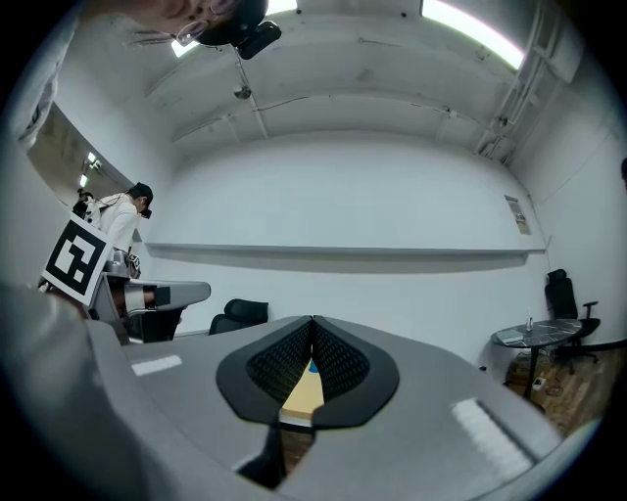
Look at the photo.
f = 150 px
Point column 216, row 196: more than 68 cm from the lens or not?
yes
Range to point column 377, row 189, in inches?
46.5 in
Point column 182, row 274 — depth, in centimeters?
127.9 cm
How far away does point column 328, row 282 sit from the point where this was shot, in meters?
1.091 m
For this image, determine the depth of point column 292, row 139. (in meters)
1.648 m
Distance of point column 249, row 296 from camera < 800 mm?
no
